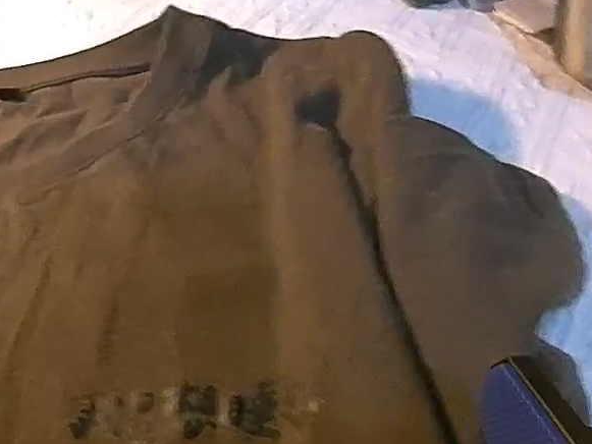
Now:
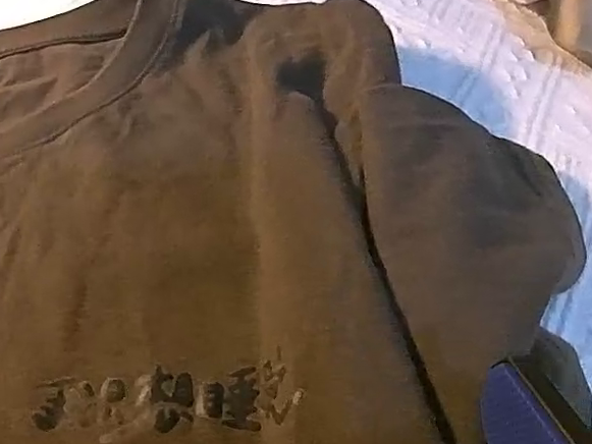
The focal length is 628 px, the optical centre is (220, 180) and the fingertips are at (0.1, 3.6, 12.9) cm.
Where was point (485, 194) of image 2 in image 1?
[492, 218]
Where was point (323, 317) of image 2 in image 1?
[339, 333]
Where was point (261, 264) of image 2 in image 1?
[281, 285]
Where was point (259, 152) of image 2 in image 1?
[279, 180]
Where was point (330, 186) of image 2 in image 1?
[346, 212]
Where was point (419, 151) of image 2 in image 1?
[429, 178]
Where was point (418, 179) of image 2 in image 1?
[428, 204]
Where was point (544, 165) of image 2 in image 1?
[548, 189]
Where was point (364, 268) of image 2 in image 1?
[376, 288]
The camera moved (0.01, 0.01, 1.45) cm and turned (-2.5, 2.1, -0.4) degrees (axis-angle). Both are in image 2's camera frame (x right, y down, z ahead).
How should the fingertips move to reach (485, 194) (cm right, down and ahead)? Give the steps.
In image 1: (492, 218)
Lens distortion: too large to triangulate
Depth by eye ≈ 17.3 cm
Right of the camera ≈ 7.8 cm
Down from the camera ≈ 0.4 cm
Offset = (right, down, depth) − fingertips = (7.8, 0.4, 17.3) − (0.1, 3.6, 12.9) = (7.7, -3.2, 4.4) cm
Between the fingers? no
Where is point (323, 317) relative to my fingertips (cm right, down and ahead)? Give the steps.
In image 1: (339, 333)
Lens distortion: too large to triangulate
Depth by eye ≈ 15.9 cm
Right of the camera ≈ 2.7 cm
Down from the camera ≈ 3.6 cm
Offset = (right, down, depth) − fingertips = (2.7, 3.6, 15.9) − (0.1, 3.6, 12.9) = (2.6, 0.0, 3.0) cm
Between the fingers? no
